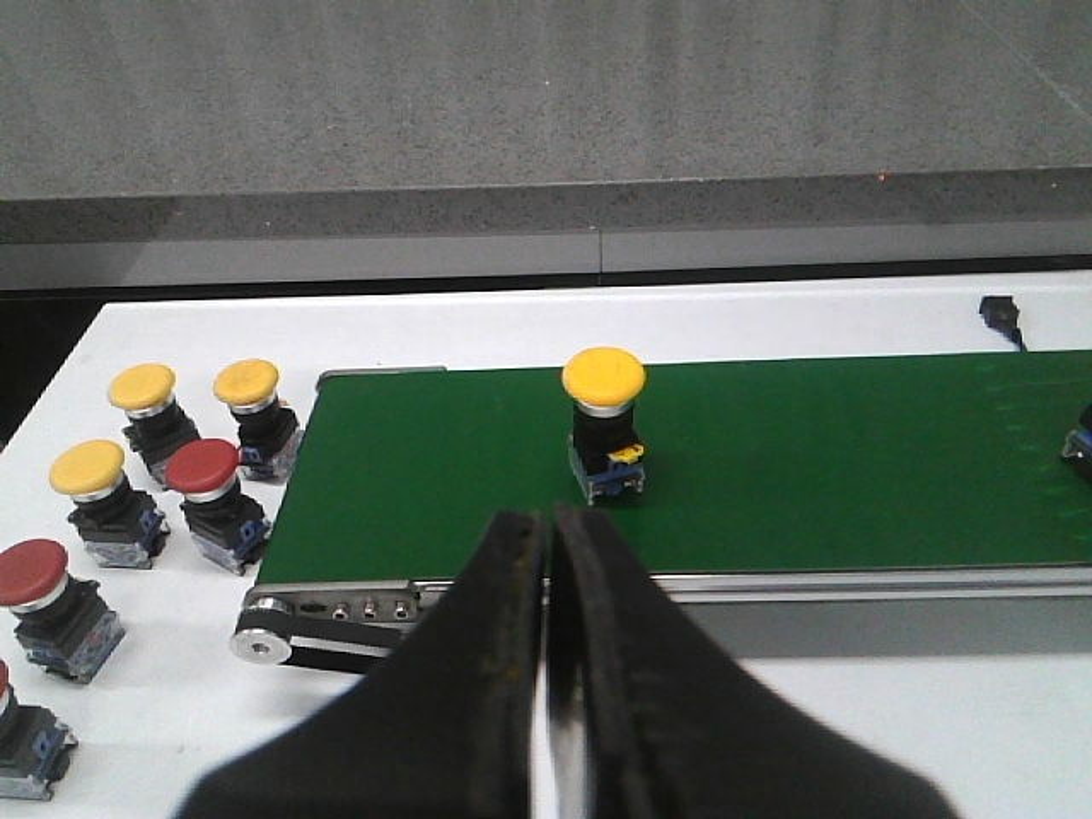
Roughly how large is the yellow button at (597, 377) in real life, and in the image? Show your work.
Actual size ≈ 3.8 cm
Opposite edges: (563, 377), (644, 377)
Size in pixels = 644 − 563 = 81 px
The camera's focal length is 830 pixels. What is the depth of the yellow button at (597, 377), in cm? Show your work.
Distance from the camera = focal length × actual size / size in pixels = 830 × 3.8 / 81 = 38.9 cm
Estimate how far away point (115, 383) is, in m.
0.50
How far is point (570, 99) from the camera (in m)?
0.73
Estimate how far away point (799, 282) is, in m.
0.67
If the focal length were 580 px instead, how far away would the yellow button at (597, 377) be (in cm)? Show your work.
Distance from the camera = focal length × actual size / size in pixels = 580 × 3.8 / 81 = 27.2 cm
